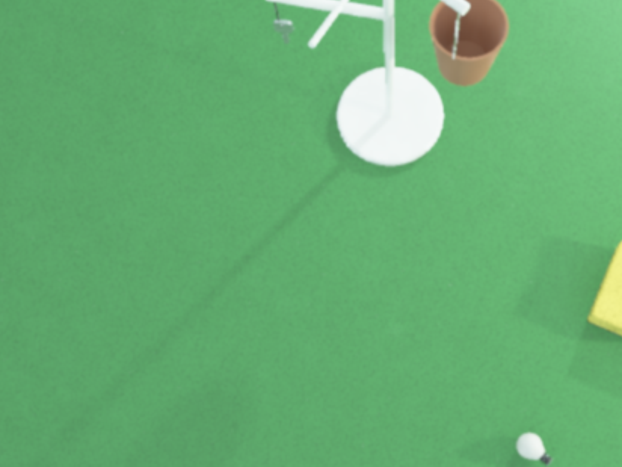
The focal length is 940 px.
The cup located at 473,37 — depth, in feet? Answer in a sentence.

It's roughly 3.8 ft from the lens.

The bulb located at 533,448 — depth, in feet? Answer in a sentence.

It's roughly 3.8 ft from the lens.

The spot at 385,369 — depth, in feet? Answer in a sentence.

It's roughly 4.0 ft from the lens.

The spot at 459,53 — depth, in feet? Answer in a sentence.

It's roughly 3.8 ft from the lens.

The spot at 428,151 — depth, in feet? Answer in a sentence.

It's roughly 4.4 ft from the lens.

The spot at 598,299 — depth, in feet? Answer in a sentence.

It's roughly 3.9 ft from the lens.

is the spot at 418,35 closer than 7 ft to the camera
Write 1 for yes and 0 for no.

1

